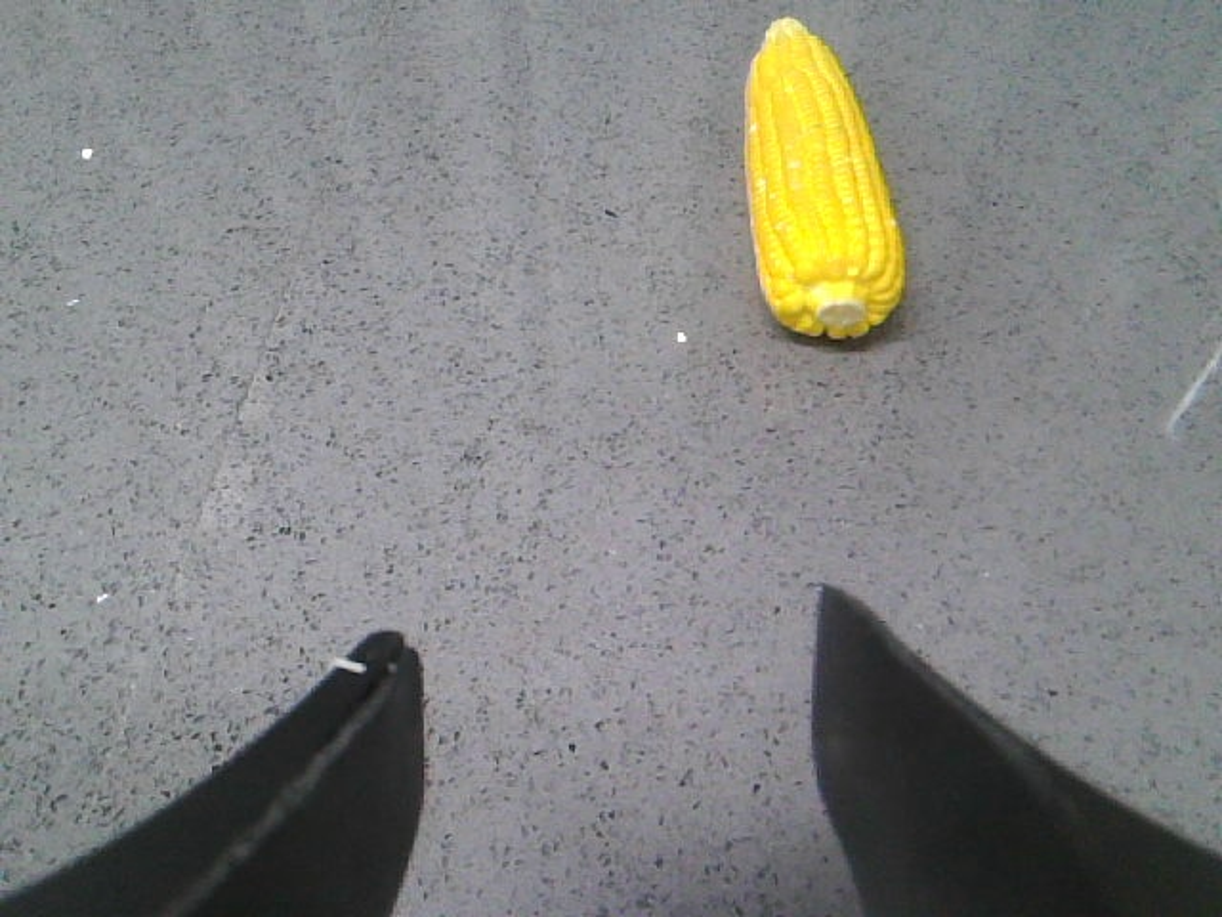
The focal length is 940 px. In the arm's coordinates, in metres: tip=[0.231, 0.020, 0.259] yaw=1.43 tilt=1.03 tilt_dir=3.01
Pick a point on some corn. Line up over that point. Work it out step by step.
Corn: at (820, 184)
Where the gripper would land: below the image
Gap right in the image ≈ 0.072 m
Gap up in the image ≈ 0.233 m
Image right, in the arm's axes = (cos(yaw), sin(yaw)) = (cos(1.43), sin(1.43)) = (0.140, 0.990)
Image up, in the arm's axes = (-sin(yaw), cos(yaw)) = (-0.990, 0.140)
Move = gap right × image right + gap up × image up = 0.072 × (0.140, 0.990) + 0.233 × (-0.990, 0.140) = (-0.221, 0.104) m
Target = tip + move = (0.231, 0.020) + (-0.221, 0.104) = (0.010, 0.124) m
Length of the move = √((-0.221)² + 0.104²) = 0.244 m
Lined up before moving (within 0.02 m)? 0.244 ≥ 0.02, so no
